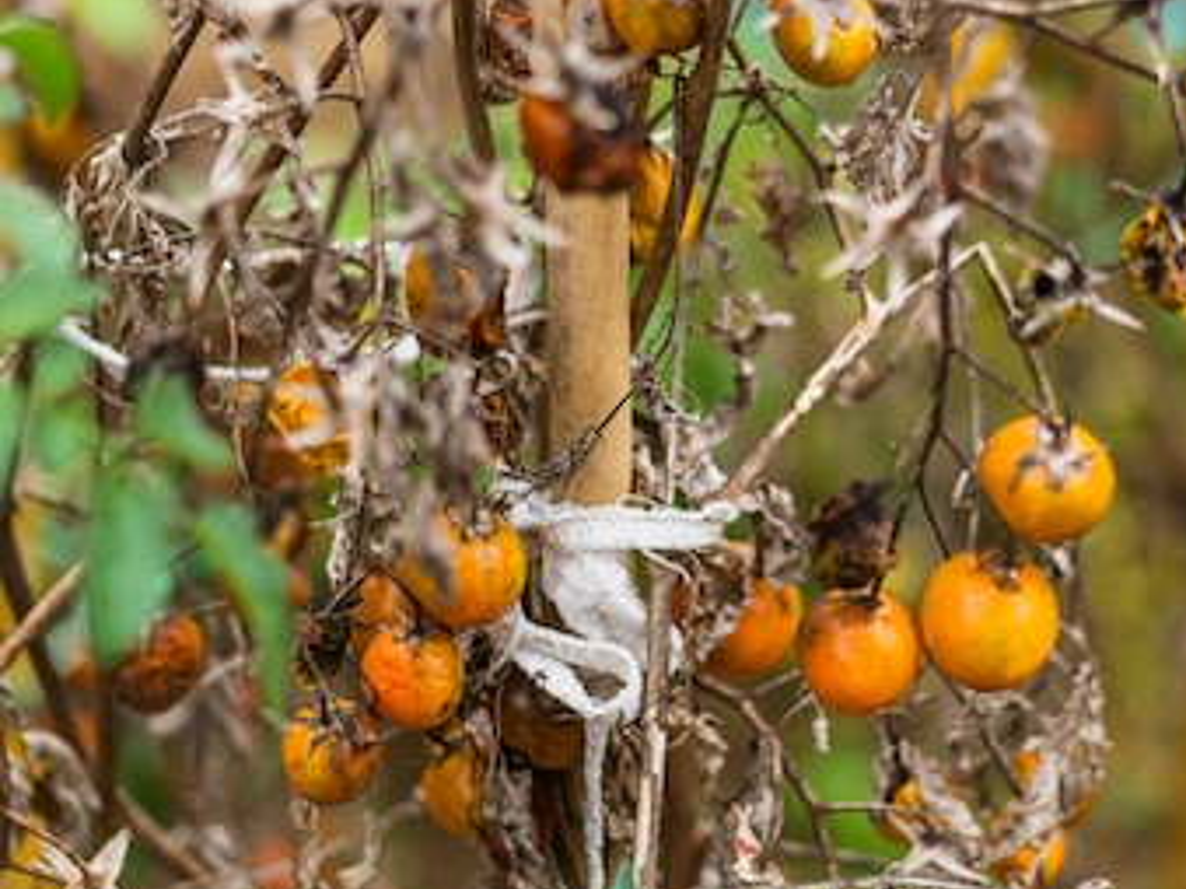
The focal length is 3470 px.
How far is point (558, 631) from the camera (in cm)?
69.6
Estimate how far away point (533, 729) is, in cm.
69.5
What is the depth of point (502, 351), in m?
0.687
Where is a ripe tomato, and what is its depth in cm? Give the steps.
Position in the image: (988, 621)
Edge pixels: (925, 589), (1051, 652)
Size in the image = √((1051 - 925)² + (652 - 589)²) = 141 px
Physical size ≈ 2.8 cm
Distance from the camera = focal length × physical size / size in the image = 3470 × 2.8 / 141 = 68.9 cm
